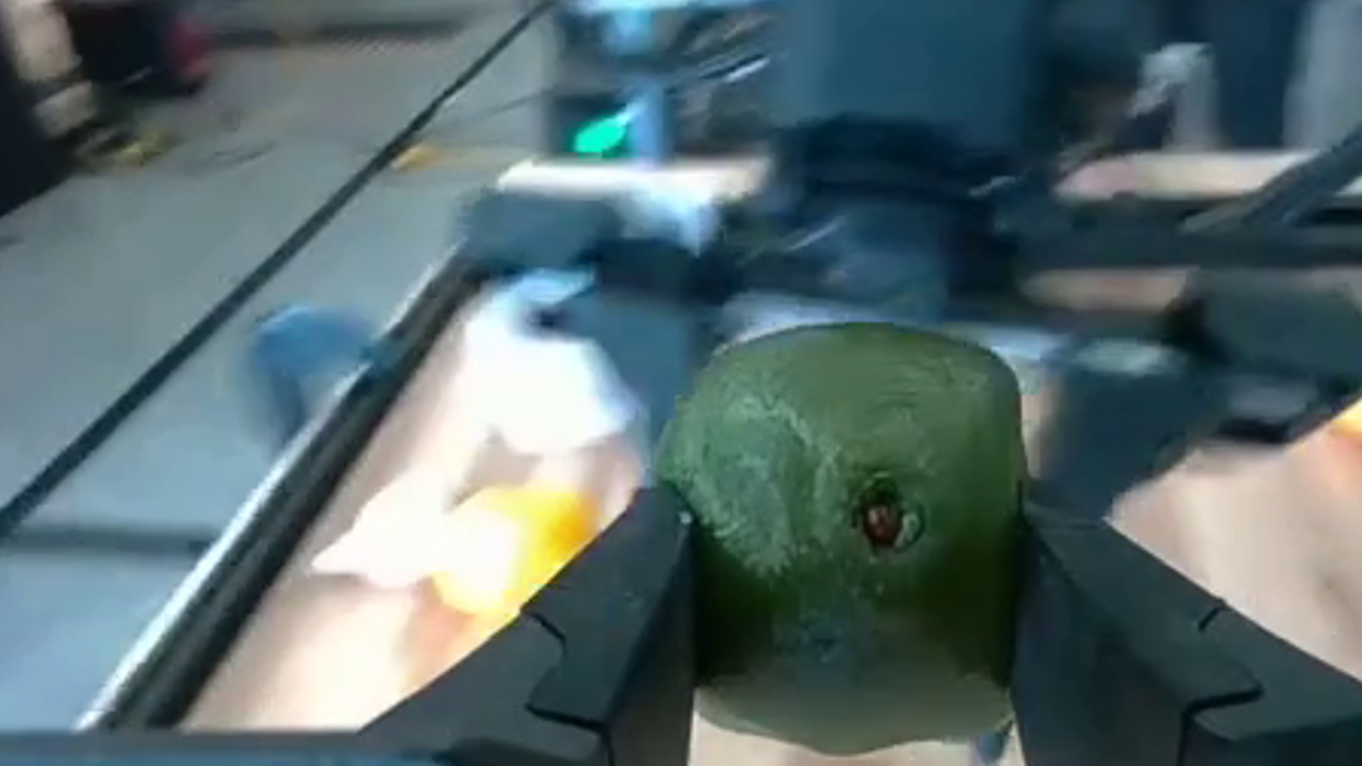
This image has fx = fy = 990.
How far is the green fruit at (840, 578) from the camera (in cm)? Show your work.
Physical size ~ 4.5 cm
Endpoints: (840, 326), (840, 752)
Size in the image = 752 - 326 = 426 px
Distance from the camera = focal length * physical size / size in the image = 990 * 4.5 / 426 = 10.5 cm
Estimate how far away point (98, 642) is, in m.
1.573
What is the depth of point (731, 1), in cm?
160.1
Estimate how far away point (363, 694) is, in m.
0.389
